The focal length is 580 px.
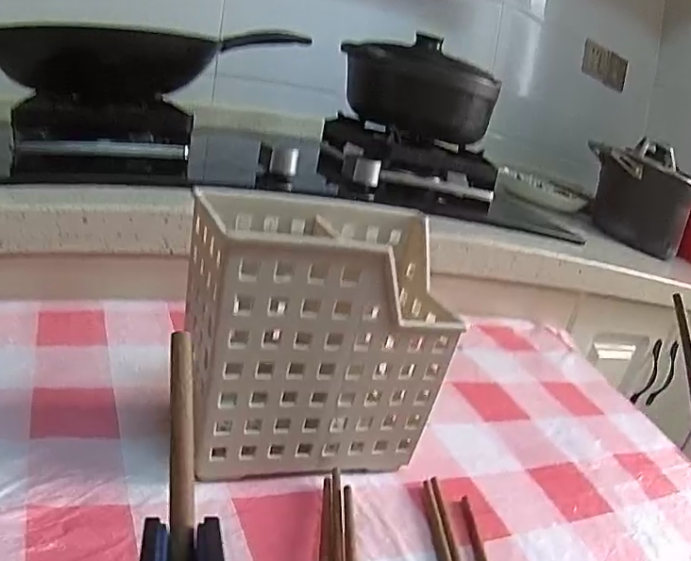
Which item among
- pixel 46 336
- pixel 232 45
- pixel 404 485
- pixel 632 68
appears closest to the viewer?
pixel 404 485

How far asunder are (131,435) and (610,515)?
13.75 inches

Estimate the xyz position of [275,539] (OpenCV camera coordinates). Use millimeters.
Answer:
(-33, 136, 284)

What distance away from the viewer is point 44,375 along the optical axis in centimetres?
36.6

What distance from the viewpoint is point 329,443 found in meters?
0.33

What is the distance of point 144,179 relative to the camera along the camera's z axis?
54.8 centimetres

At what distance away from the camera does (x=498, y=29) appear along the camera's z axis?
123.0cm

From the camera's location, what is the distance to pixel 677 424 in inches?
42.50

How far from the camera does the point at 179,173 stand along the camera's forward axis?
59.0 centimetres

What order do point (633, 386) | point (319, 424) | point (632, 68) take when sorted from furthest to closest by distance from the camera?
point (632, 68) > point (633, 386) > point (319, 424)

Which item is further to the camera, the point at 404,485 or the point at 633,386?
the point at 633,386

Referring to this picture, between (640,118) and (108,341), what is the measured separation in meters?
1.62

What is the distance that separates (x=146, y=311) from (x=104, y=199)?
0.350 ft

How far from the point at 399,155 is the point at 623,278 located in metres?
0.35

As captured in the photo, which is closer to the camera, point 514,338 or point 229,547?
point 229,547

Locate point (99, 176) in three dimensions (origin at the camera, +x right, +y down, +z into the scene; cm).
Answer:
(-23.2, -10.8, 52.9)

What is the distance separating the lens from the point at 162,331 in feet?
1.52

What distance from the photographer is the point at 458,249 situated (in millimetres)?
606

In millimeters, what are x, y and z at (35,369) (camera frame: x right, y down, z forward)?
(-219, 59, 369)

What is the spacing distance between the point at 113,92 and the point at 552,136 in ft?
3.69

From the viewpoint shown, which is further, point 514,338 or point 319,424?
point 514,338

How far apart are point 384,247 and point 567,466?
0.870ft

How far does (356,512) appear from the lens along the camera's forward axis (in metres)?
0.32
